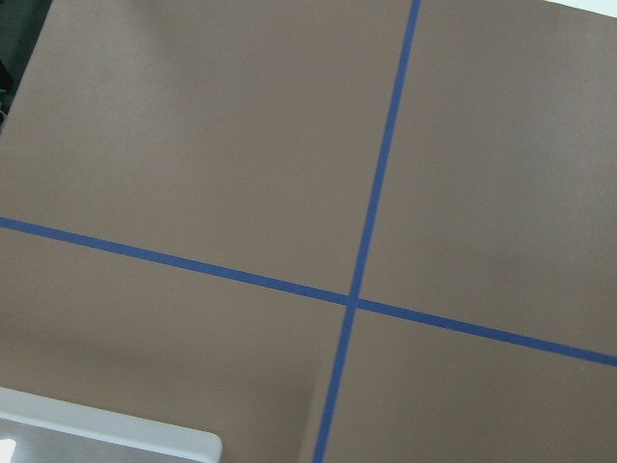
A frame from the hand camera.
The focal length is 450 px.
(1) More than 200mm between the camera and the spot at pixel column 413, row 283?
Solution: yes
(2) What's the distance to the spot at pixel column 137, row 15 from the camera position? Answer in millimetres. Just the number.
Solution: 496
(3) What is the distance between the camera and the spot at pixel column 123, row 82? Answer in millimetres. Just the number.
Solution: 480
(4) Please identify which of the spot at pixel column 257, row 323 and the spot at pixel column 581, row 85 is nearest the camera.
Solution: spot at pixel column 257, row 323
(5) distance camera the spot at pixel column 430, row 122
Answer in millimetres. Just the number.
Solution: 491
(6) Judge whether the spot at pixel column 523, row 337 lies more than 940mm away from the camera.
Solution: no
